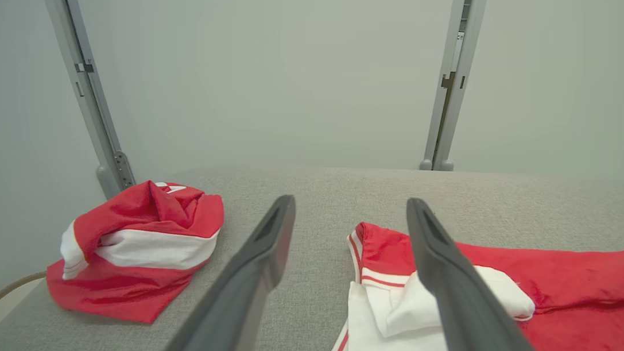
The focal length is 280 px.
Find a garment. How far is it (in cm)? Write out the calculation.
Location: (139, 242)
Edge pixels: (121, 319), (147, 182)
Size in pixels = √((147 - 121)² + (319 - 182)²) = 139 px
Actual size ≈ 12.3 cm
Distance = focal length · actual size / size in pixels = 280 · 12.3 / 139 = 24.8 cm
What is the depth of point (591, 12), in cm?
70.4
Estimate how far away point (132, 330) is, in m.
0.234
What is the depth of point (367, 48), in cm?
76.0
